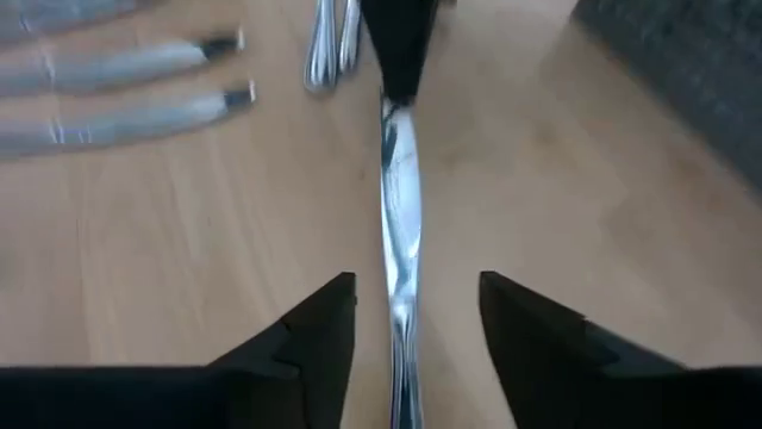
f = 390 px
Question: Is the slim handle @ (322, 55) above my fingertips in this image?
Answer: yes

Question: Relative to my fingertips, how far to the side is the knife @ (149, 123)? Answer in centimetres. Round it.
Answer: left: 14

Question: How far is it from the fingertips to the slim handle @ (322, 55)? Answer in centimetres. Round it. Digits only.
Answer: 19

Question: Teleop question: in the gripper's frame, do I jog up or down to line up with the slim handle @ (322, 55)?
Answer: up

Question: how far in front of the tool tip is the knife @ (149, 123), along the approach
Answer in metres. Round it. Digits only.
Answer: 0.12

